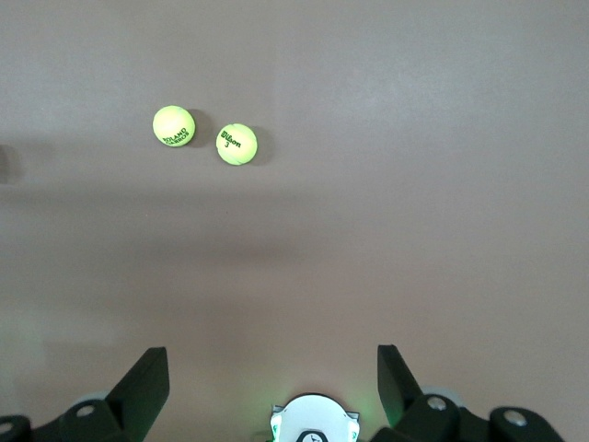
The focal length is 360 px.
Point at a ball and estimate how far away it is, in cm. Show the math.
Pixel: (175, 126)
Opposite edges: (160, 139), (187, 112)
Apparent span = √((187 - 160)² + (139 - 112)²) = 38 px
Real span ≈ 6.6 cm
Depth = focal length · real span / apparent span = 360 · 6.6 / 38 = 62.5 cm
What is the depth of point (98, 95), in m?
0.64
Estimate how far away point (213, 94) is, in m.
0.63
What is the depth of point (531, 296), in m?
0.66
